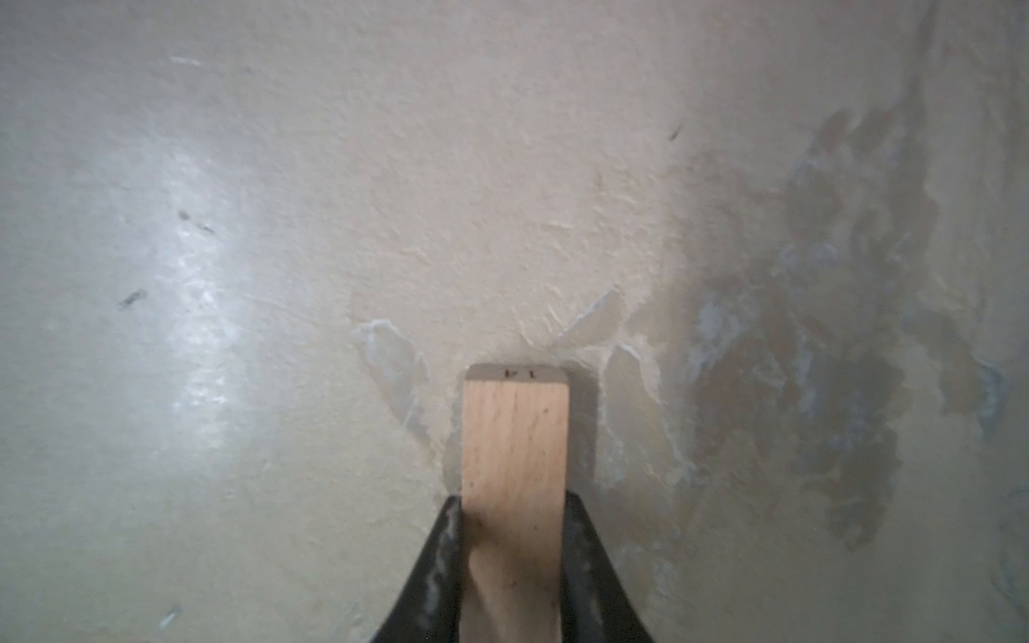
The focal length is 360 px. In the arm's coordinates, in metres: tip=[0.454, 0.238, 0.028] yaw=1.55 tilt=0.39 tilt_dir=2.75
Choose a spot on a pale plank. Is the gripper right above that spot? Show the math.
Pale plank: at (515, 428)
Spot straight below the gripper: (504, 523)
Offset right in the image ≈ 0.001 m
Offset up in the image ≈ 0.027 m
Image right, in the arm's axes = (cos(yaw), sin(yaw)) = (cos(1.55), sin(1.55)) = (0.021, 1.000)
Image up, in the arm's axes = (-sin(yaw), cos(yaw)) = (-1.000, 0.021)
Move = offset right × image right + offset up × image up = 0.001 × (0.021, 1.000) + 0.027 × (-1.000, 0.021) = (-0.027, 0.002) m
Target = tip + move = (0.454, 0.238) + (-0.027, 0.002) = (0.427, 0.240) m
Length of the move = √((-0.027)² + 0.002²) = 0.027 m
Lined up (within 0.02 m)? 0.027 ≥ 0.02, so no
